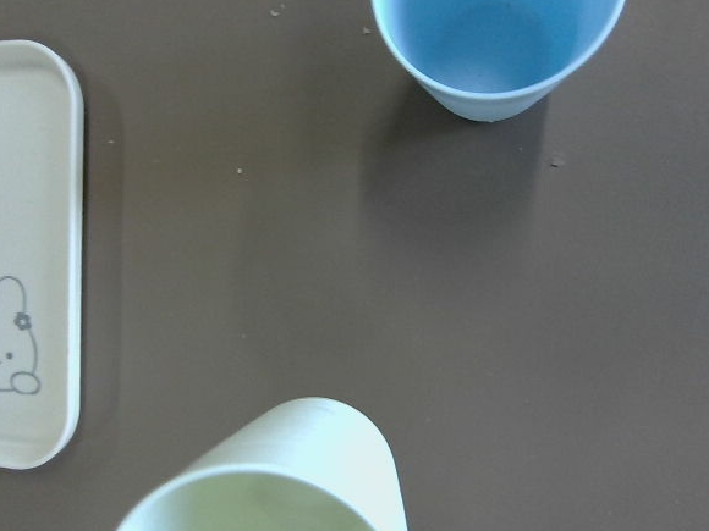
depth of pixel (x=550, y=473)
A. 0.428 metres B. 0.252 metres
B

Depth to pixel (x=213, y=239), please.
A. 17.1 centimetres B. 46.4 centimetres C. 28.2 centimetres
C

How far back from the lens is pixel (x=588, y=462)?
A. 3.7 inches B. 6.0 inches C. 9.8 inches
C

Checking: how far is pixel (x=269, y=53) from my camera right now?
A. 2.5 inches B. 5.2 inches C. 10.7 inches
C

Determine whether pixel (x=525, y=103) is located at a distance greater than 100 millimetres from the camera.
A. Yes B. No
A

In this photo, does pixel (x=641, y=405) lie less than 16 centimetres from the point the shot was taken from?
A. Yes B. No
B

